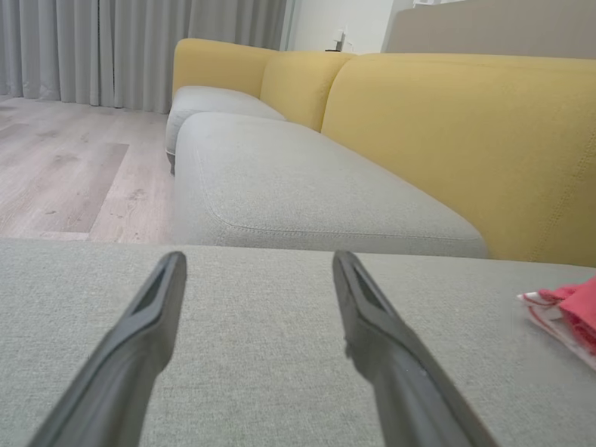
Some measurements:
point (47, 84) depth (from camera) (inches) = 119.1
the yellow backrest at (500, 137) depth (from camera) (inches) = 31.5
farthest of point (579, 148) and point (40, 198) = point (40, 198)
measured depth of point (500, 290) (inches) = 16.3
point (486, 210) z distance from camera (inches) = 31.8
range to point (221, 21) (inches) = 130.3
camera-to-point (347, 236) distance (inches) = 24.3
